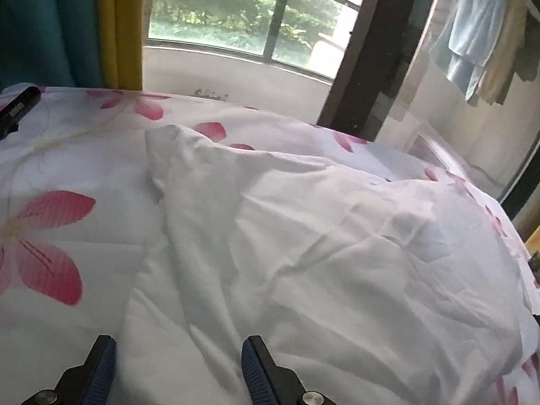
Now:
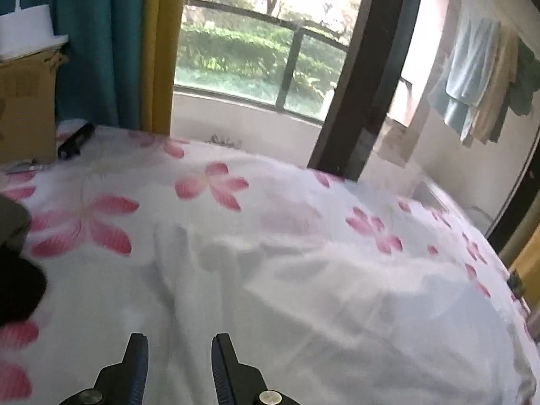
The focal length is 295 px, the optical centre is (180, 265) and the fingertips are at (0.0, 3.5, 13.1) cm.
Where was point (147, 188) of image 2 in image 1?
[109, 171]
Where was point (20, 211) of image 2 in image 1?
out of view
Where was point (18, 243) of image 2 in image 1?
out of view
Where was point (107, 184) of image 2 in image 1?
[50, 172]
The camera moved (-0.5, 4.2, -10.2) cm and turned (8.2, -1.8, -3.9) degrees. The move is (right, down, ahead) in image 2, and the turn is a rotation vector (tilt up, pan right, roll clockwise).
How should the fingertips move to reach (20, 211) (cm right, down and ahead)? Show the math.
In image 1: out of view, so can't triangulate
Depth by eye: about 20.5 cm
Right of the camera: about -12.6 cm
Down from the camera: about -4.3 cm
From the fingertips = (right, down, depth) - fingertips = (-12.6, -4.3, 20.5) - (0.0, 3.5, 13.1) = (-12.6, -7.8, 7.4) cm
Between the fingers? no
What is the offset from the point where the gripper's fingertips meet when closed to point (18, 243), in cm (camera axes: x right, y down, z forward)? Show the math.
In image 1: out of view, so can't triangulate
Depth by eye: about 20.7 cm
Right of the camera: about -12.8 cm
Down from the camera: about -1.8 cm
From the fingertips = (right, down, depth) - fingertips = (-12.8, -1.8, 20.7) - (0.0, 3.5, 13.1) = (-12.8, -5.3, 7.6) cm
Between the fingers? no
